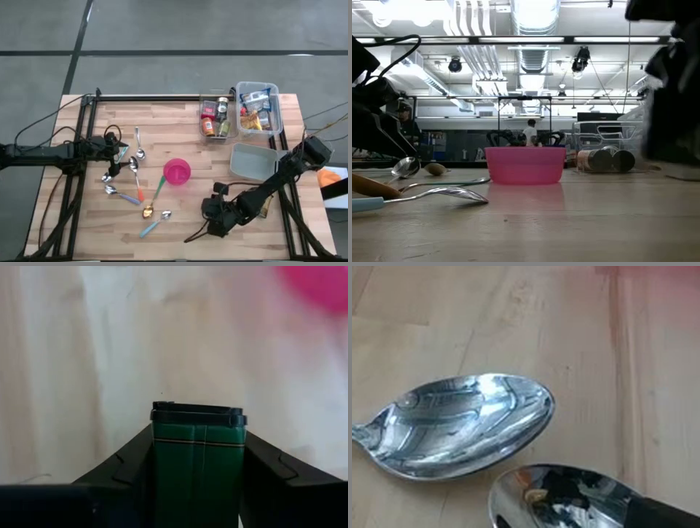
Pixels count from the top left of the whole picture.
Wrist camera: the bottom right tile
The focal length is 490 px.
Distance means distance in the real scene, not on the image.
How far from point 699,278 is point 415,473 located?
0.16 m

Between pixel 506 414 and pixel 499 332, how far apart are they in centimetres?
6.1

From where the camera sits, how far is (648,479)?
0.556ft

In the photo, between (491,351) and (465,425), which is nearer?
(465,425)

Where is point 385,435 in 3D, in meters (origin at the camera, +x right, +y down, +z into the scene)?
(-0.046, 0.013, 0.153)

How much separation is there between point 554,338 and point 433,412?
7.0 centimetres

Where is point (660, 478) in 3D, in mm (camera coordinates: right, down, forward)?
(42, 27, 171)

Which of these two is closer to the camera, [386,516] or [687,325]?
[386,516]

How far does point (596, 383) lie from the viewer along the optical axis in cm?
19.3

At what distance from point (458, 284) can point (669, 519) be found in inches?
5.94

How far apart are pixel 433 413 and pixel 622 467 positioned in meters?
0.07

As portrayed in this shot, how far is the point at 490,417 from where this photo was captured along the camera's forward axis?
151mm

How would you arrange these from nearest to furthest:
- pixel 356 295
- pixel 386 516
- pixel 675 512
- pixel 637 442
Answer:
pixel 675 512 → pixel 386 516 → pixel 637 442 → pixel 356 295

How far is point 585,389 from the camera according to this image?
19.0cm

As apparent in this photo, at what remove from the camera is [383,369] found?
182mm

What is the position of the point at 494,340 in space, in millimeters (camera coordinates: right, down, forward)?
(-13, -23, 200)

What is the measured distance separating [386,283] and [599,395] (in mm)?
104

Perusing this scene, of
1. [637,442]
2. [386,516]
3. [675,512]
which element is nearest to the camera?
[675,512]

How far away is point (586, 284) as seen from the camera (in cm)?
22.9

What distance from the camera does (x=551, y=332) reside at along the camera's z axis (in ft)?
0.68

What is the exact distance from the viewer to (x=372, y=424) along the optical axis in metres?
0.16

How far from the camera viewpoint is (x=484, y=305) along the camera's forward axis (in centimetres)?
21.2

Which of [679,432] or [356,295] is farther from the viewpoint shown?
[356,295]
